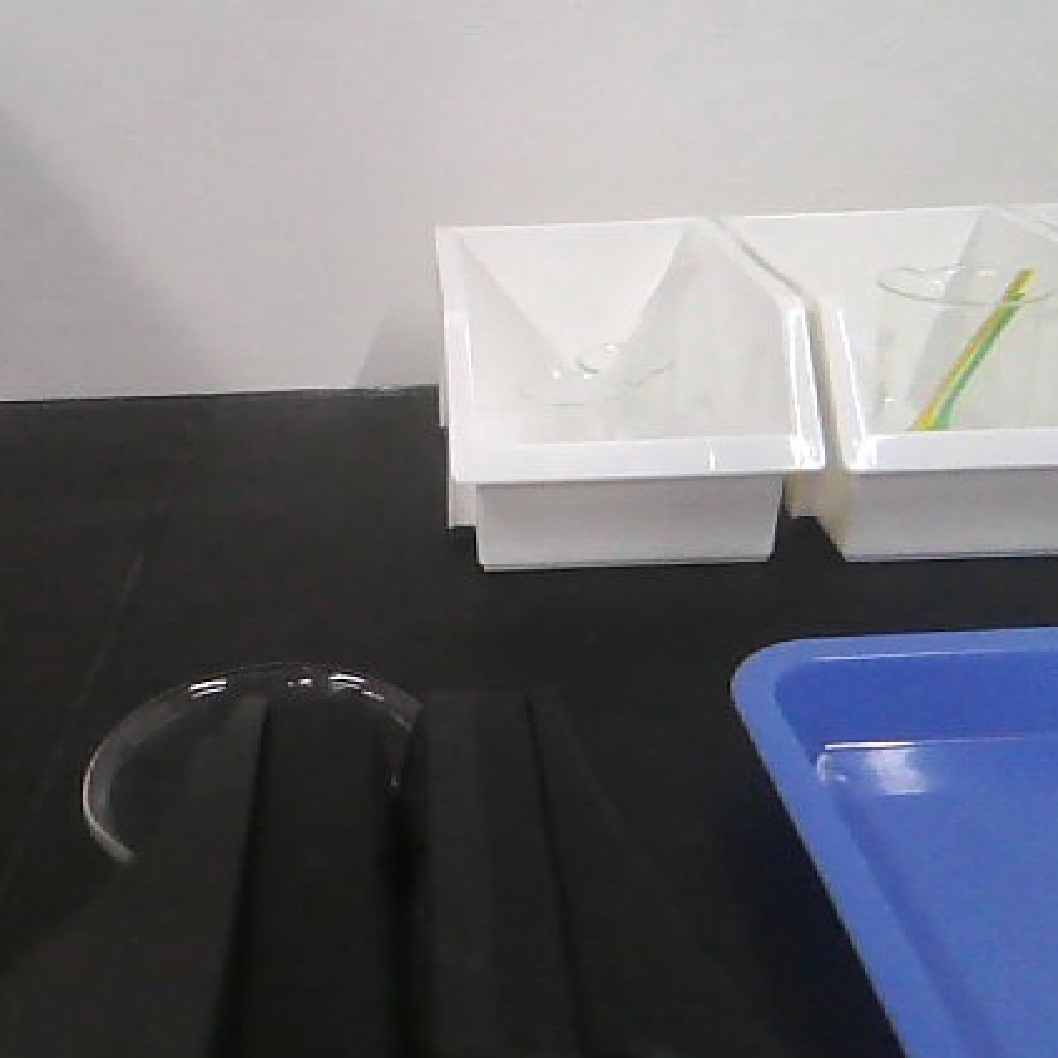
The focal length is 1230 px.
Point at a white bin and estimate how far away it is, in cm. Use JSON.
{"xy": [628, 384], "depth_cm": 68.6}
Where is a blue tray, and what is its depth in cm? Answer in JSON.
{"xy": [1006, 796], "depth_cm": 39.1}
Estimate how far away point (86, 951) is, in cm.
7.5
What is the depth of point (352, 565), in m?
0.561
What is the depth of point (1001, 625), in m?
0.487
